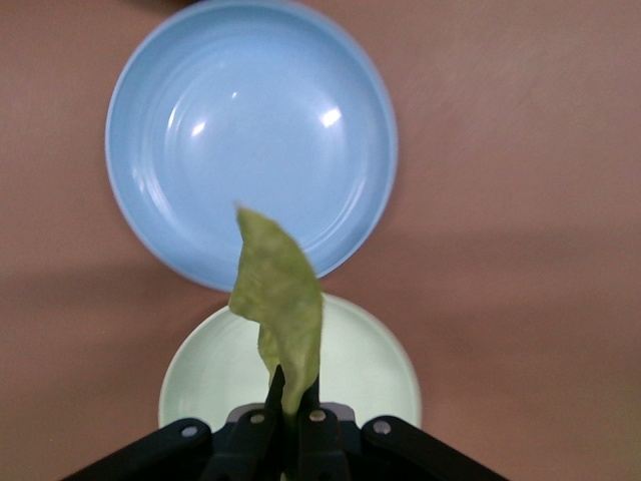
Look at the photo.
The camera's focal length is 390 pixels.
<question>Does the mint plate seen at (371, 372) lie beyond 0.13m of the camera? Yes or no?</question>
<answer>yes</answer>
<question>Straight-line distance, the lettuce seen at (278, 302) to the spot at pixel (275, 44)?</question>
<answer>0.191m</answer>
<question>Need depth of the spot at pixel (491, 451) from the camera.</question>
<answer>0.336m</answer>
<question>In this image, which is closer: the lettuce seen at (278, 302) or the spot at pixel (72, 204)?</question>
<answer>the lettuce seen at (278, 302)</answer>
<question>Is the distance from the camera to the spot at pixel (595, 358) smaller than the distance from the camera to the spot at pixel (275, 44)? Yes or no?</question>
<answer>no</answer>
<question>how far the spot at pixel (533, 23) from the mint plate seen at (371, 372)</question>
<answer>0.285m</answer>
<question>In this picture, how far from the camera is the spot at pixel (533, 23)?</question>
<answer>0.274m</answer>
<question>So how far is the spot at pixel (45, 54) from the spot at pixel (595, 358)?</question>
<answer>0.483m</answer>
